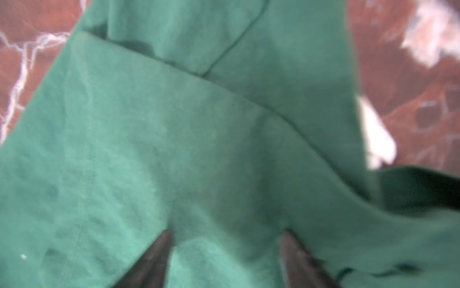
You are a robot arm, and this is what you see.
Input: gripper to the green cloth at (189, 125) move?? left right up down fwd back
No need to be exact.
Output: Travel 0.02 metres left, 0.06 metres up and 0.02 metres forward.
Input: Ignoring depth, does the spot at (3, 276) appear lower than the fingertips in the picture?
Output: Yes.
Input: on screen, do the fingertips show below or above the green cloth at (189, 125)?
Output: In the photo, the fingertips are below the green cloth at (189, 125).
